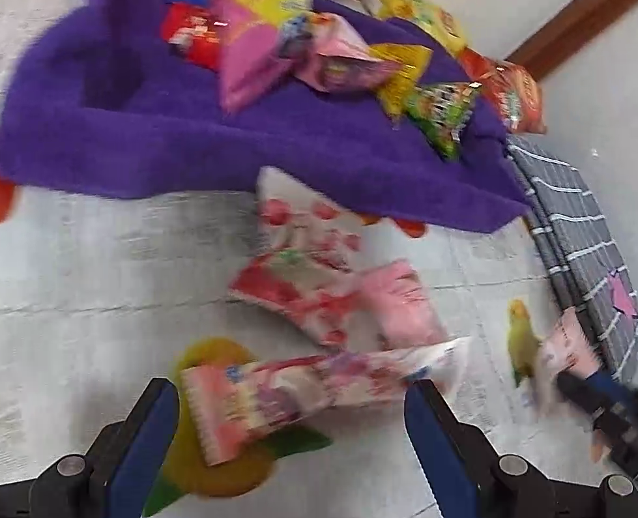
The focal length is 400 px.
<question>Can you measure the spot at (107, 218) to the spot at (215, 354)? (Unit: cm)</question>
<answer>7.6</answer>
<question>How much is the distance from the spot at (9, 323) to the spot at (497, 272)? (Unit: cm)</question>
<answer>32.2</answer>
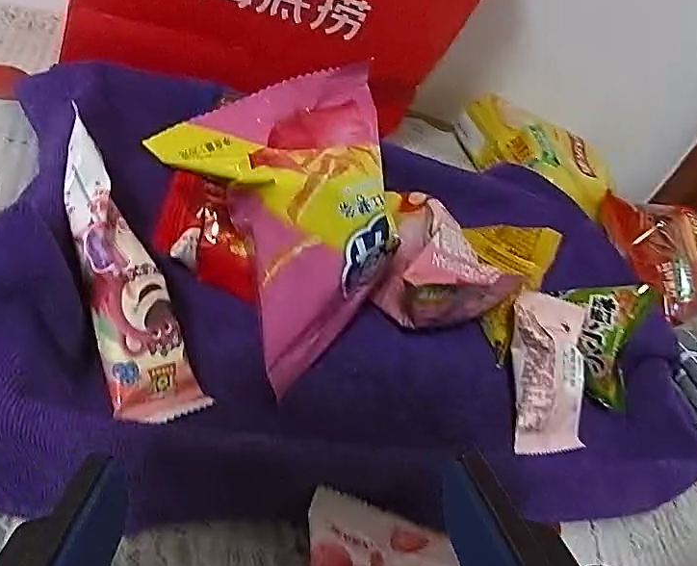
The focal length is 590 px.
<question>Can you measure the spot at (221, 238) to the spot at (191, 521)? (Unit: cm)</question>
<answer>11.1</answer>
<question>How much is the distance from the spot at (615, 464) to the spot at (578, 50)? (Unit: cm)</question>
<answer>42.7</answer>
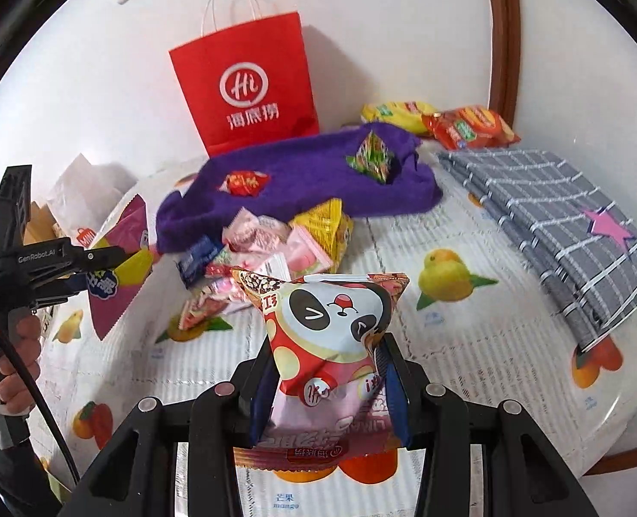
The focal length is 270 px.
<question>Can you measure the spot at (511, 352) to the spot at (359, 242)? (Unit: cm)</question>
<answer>18.1</answer>
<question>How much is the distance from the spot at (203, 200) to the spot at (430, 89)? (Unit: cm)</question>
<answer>55.7</answer>
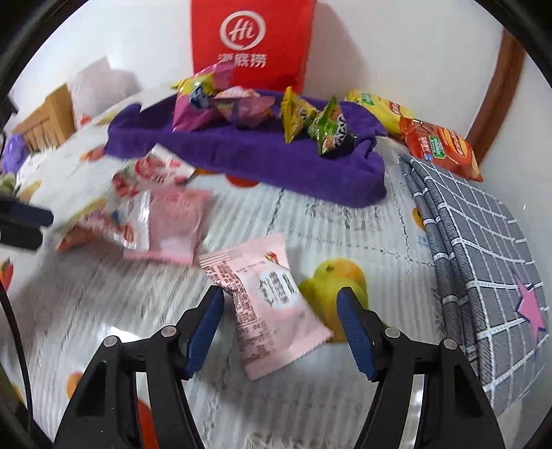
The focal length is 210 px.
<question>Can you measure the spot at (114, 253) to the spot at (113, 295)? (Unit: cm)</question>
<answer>3.8</answer>
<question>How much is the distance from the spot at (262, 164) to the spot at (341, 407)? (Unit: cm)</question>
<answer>19.6</answer>
